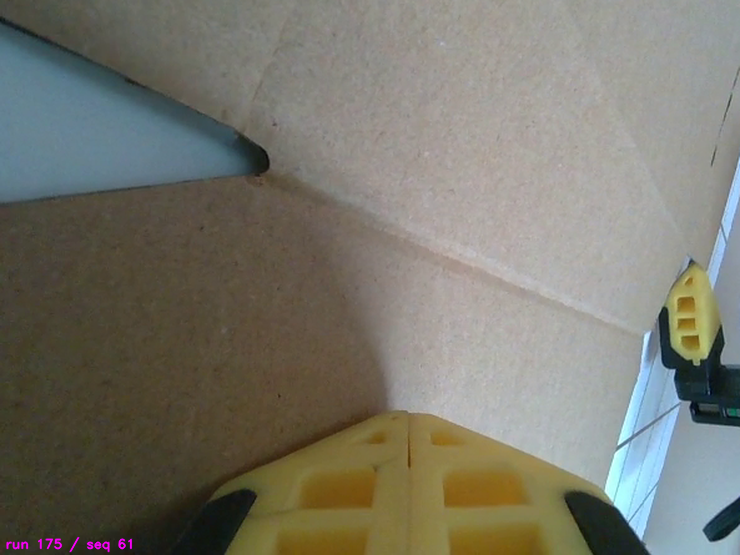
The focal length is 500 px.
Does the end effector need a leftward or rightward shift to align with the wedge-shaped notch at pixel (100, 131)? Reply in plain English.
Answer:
I'm going with left.
